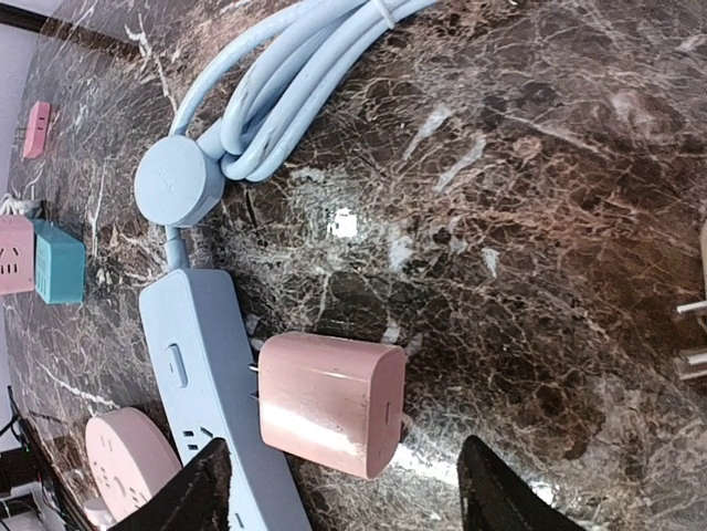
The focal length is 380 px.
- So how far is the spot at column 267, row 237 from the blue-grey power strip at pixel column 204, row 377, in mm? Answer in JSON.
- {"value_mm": 61}
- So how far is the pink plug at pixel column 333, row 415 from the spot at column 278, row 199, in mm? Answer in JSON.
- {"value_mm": 86}
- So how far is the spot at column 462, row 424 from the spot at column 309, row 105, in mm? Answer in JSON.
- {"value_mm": 117}
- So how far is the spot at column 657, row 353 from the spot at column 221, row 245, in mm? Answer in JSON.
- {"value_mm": 174}
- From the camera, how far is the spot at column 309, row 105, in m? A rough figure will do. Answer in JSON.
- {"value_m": 0.12}
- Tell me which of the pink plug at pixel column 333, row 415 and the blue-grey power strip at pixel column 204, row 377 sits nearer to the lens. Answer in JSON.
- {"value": "pink plug"}
